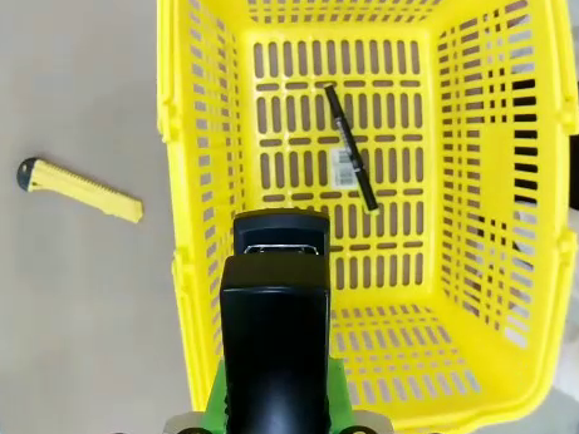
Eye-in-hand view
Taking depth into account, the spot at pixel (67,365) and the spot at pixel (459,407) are 42.2 cm apart.
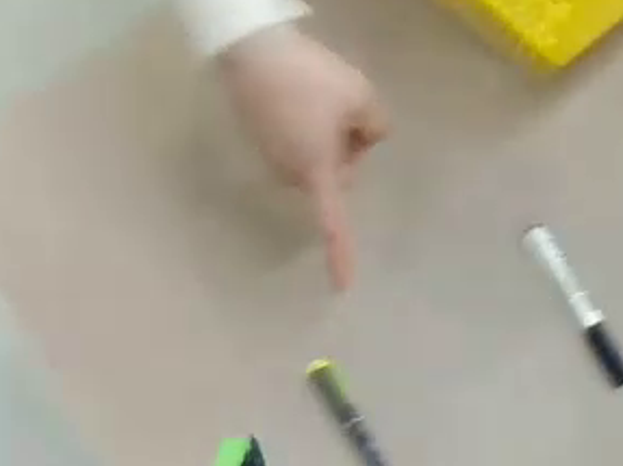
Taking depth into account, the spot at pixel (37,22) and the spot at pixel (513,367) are 152.7 cm apart.
